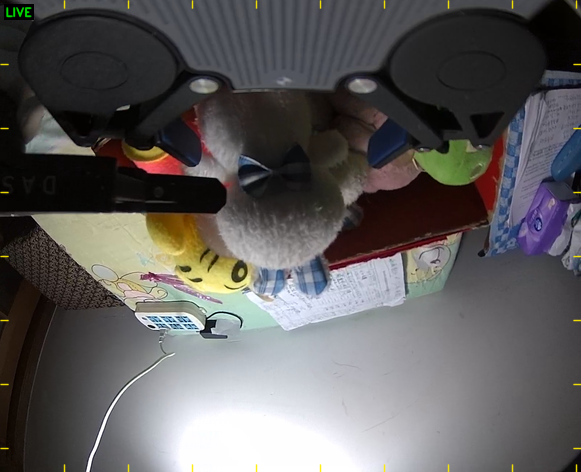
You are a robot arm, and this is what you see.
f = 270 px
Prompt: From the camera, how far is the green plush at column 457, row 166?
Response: 6.0 inches.

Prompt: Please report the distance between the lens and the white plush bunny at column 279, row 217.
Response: 5.4 inches.

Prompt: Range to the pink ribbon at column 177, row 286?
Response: 20.0 inches.

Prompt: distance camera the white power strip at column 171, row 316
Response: 21.7 inches.

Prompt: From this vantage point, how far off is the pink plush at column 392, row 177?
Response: 8.3 inches.

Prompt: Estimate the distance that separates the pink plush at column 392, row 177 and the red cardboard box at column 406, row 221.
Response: 1.8 inches.

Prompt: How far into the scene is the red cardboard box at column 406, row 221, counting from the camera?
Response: 9.2 inches.

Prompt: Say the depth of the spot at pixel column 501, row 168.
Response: 6.1 inches.

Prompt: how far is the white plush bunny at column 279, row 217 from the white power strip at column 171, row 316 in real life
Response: 20.6 inches.

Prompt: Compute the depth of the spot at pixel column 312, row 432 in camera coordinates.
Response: 17.3 inches.

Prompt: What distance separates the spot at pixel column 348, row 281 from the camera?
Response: 17.9 inches.

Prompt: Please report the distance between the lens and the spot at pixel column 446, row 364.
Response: 17.1 inches.

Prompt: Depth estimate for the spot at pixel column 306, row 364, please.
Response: 21.6 inches.

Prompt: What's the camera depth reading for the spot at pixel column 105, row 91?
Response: 2.1 inches.

